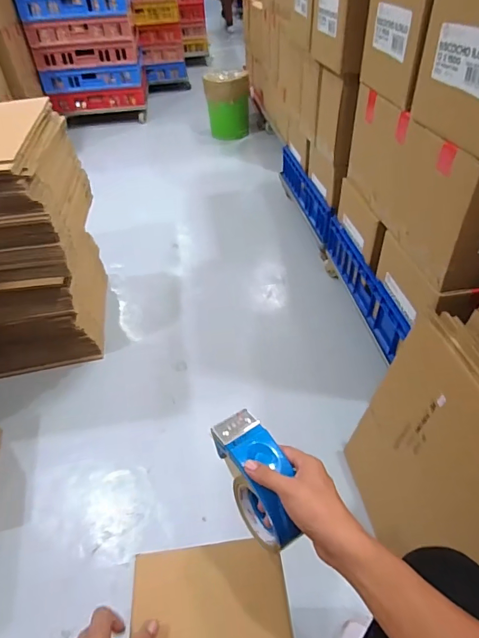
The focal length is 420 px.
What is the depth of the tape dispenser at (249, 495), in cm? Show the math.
Endpoints: (238, 411), (287, 546)
Real span ≈ 18.4 cm
Apparent span = sqrt((287 - 238)^2 + (546 - 411)^2) = 144 px
Depth = focal length * real span / apparent span = 420 * 18.4 / 144 = 53.7 cm
